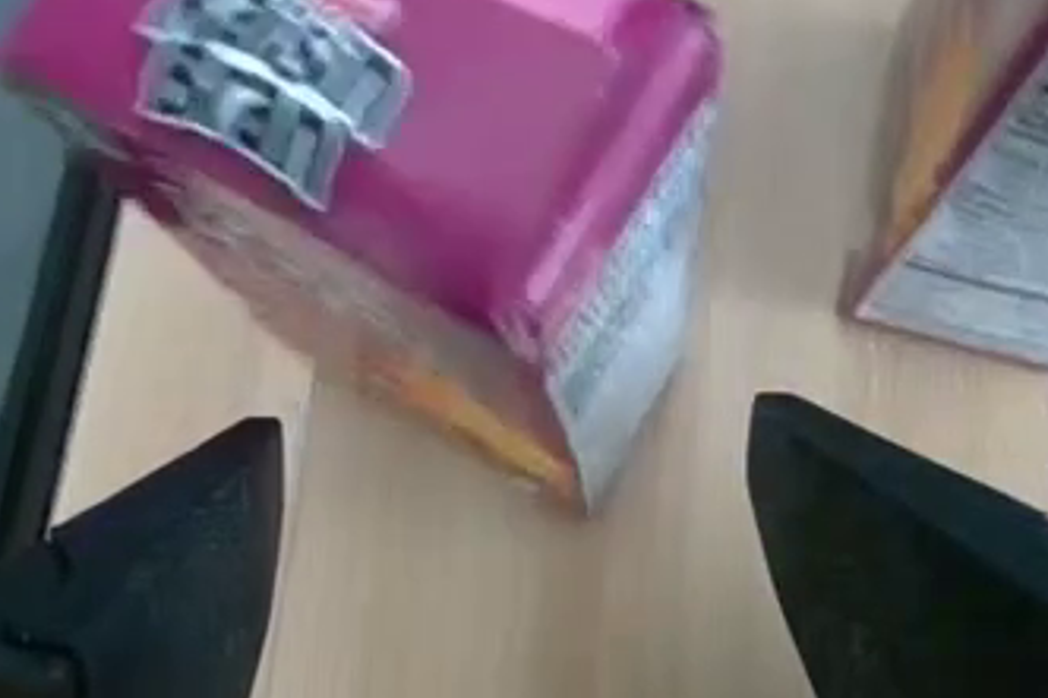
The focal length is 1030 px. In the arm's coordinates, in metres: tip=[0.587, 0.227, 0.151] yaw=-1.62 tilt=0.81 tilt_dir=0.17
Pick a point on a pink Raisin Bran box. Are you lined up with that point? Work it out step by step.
Pink Raisin Bran box: at (396, 102)
Where the gripper would land, going straight down: (592, 574)
Offset right in the image ≈ -0.007 m
Offset up in the image ≈ 0.027 m
Image right, in the arm's axes = (cos(yaw), sin(yaw)) = (cos(-1.62), sin(-1.62)) = (-0.049, -0.999)
Image up, in the arm's axes = (-sin(yaw), cos(yaw)) = (0.999, -0.049)
Move = offset right · image right + offset up · image up = -0.007 · (-0.049, -0.999) + 0.027 · (0.999, -0.049) = (0.027, 0.006) m
Goal = tip + move = (0.587, 0.227) + (0.027, 0.006) = (0.614, 0.233) m
Length of the move = √(0.027² + 0.006²) = 0.028 m
Lined up (within 0.02 m)? 0.028 ≥ 0.02, so no
